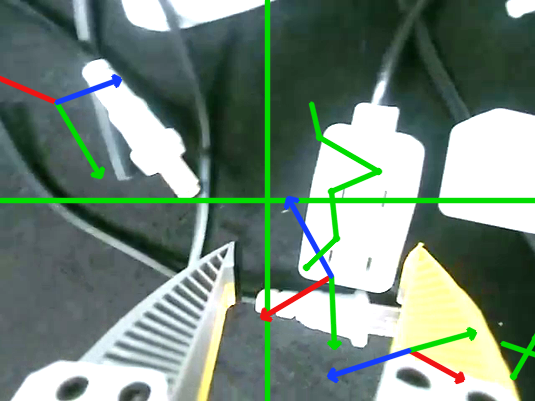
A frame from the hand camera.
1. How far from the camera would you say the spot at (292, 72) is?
128 mm.
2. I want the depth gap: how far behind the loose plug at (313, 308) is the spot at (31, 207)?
22 mm.
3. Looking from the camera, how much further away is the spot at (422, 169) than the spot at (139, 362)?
49 mm.
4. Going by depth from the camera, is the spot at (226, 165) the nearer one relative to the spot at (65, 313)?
Yes.
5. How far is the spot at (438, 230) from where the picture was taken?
134 mm.
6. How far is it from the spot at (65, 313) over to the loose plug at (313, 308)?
108 mm.
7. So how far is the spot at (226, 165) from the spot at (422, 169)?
68 mm.
